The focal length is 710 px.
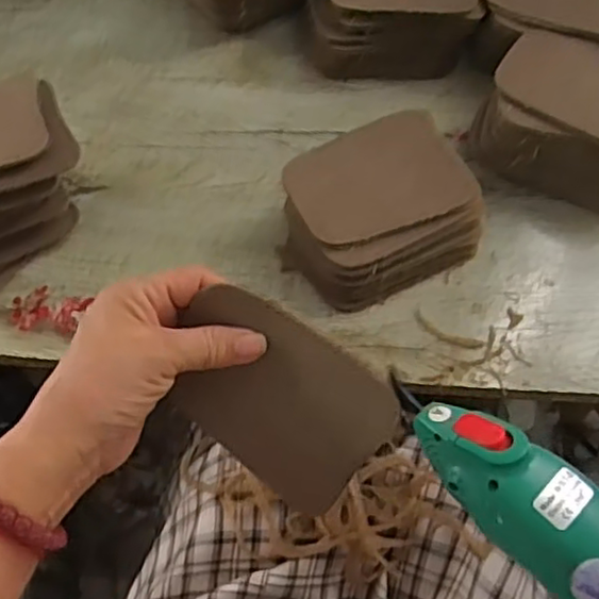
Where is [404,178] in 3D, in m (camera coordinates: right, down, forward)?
(0.074, -0.085, 0.496)

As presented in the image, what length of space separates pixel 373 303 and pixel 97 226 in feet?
0.709

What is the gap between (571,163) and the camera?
0.507m

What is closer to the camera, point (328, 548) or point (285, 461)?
point (285, 461)

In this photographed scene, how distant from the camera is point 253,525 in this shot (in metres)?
0.430

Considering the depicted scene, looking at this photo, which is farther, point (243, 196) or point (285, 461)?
point (243, 196)

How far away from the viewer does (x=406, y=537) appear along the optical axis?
442 mm

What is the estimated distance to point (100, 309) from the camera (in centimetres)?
33.4

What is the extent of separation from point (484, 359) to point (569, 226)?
14.1 centimetres

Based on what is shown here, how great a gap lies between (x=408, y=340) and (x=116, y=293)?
0.217m

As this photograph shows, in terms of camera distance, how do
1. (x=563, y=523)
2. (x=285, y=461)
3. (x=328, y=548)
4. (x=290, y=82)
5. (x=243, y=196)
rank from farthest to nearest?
(x=290, y=82) → (x=243, y=196) → (x=328, y=548) → (x=285, y=461) → (x=563, y=523)

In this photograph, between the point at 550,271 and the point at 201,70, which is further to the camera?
the point at 201,70

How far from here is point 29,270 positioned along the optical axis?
50.8 centimetres

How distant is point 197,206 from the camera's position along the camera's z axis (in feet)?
1.770

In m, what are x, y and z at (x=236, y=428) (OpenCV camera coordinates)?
(-0.032, 0.066, 0.362)

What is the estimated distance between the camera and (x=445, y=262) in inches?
19.79

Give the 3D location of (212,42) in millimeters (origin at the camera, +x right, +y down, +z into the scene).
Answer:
(-78, -230, 631)

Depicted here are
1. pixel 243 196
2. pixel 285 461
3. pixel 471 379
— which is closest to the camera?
pixel 285 461

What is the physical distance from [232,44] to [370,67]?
0.418 feet

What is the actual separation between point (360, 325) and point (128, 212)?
19.9cm

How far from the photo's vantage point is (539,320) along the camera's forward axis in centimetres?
48.7

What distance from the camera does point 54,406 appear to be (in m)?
0.308

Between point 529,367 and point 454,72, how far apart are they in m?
0.282
